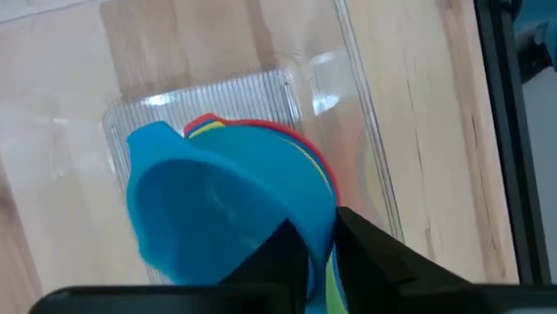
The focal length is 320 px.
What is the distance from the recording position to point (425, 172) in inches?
8.16

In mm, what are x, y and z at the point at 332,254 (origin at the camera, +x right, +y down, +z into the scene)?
(16, 30, 96)

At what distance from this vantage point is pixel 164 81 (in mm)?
208

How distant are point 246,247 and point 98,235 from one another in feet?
0.451

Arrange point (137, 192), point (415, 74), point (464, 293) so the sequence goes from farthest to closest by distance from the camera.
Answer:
1. point (415, 74)
2. point (137, 192)
3. point (464, 293)

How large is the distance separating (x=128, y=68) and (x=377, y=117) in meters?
0.163

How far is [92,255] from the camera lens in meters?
0.216

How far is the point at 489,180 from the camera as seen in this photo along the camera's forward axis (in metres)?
0.206

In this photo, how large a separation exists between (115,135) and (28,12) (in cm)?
9.2

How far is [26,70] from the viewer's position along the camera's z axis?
0.688 feet

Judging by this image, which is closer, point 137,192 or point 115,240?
point 137,192

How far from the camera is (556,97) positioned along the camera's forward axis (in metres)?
0.200

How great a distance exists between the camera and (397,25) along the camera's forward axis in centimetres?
20.2

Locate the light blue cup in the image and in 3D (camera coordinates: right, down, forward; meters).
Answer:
[223,212], at (-0.021, 0.022, 0.125)

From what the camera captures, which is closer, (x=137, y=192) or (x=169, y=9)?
(x=137, y=192)

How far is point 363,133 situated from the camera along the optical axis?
0.207m

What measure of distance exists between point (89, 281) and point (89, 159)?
0.083 m

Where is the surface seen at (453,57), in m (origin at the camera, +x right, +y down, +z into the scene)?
(0.113, -0.064, 0.202)
